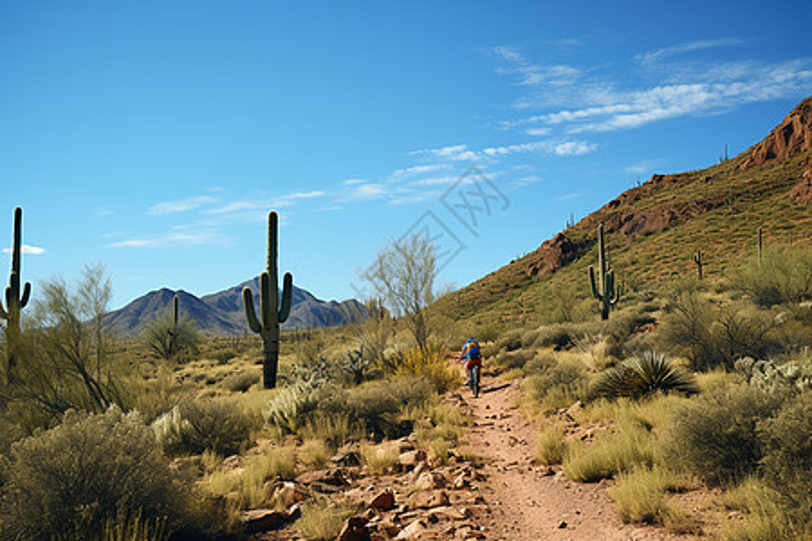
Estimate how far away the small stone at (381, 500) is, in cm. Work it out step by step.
Edge pixels: (367, 504), (395, 504)
Actual size ≈ 32.1 cm
Size in the image = 395 - 367 = 28 px
Focal length ≈ 560 px
Depth = focal length · actual size / size in the image = 560 · 32.1 / 28 = 642.0 cm
